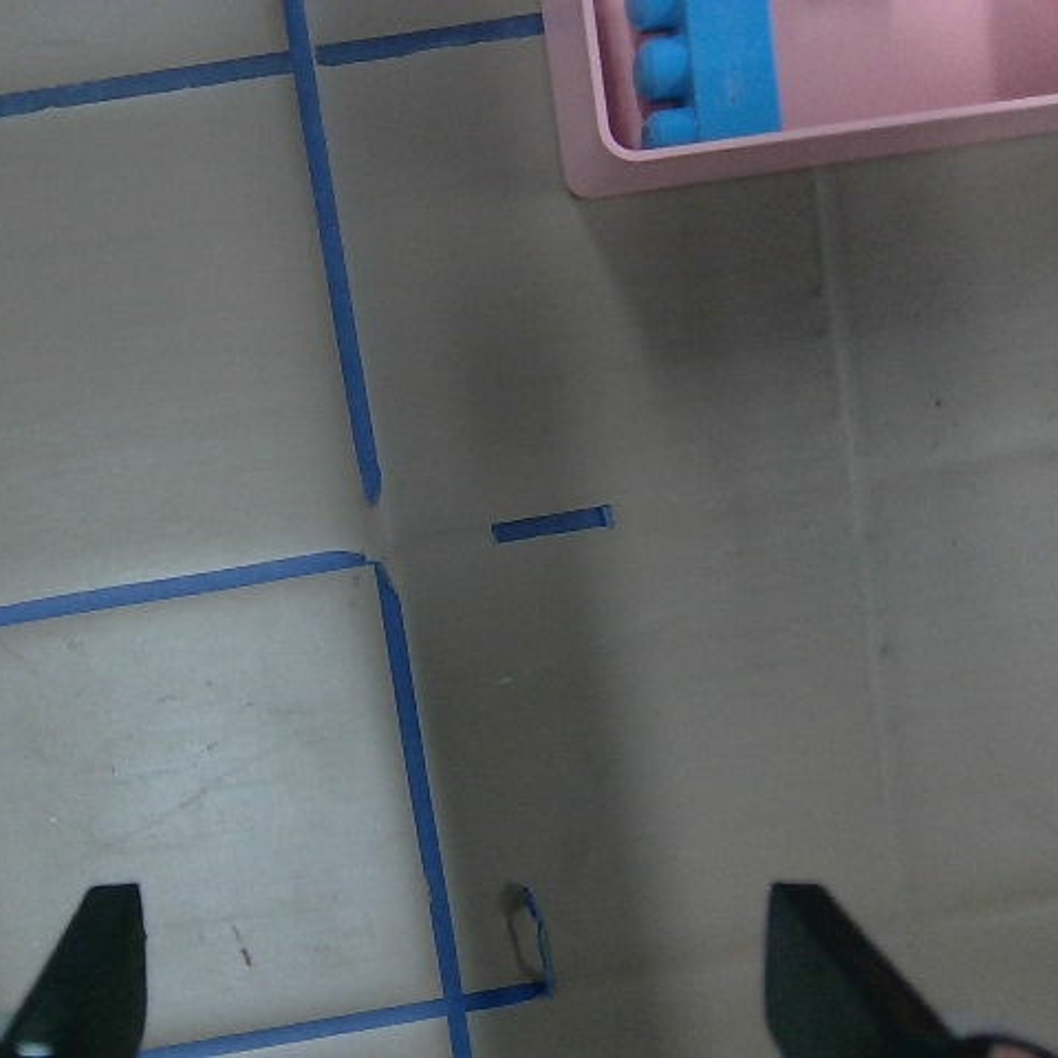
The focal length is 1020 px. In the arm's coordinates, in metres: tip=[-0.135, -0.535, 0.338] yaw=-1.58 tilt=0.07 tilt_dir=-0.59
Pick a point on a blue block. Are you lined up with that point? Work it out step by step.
Blue block: pixel (708, 58)
Spot straight below the gripper: (386, 611)
Gap right in the picture ≈ 0.148 m
Gap up in the picture ≈ 0.251 m
Picture right, in the arm's axes = (cos(yaw), sin(yaw)) = (cos(-1.58), sin(-1.58)) = (-0.009, -1.000)
Picture up, in the arm's axes = (-sin(yaw), cos(yaw)) = (1.000, -0.009)
Move = gap right × picture right + gap up × picture up = 0.148 × (-0.009, -1.000) + 0.251 × (1.000, -0.009) = (0.250, -0.150) m
New position = tip + move = (-0.135, -0.535) + (0.250, -0.150) = (0.115, -0.685) m
Length of the move = √(0.250² + (-0.150)²) = 0.292 m
Lined up (within 0.02 m)? 0.292 ≥ 0.02, so no
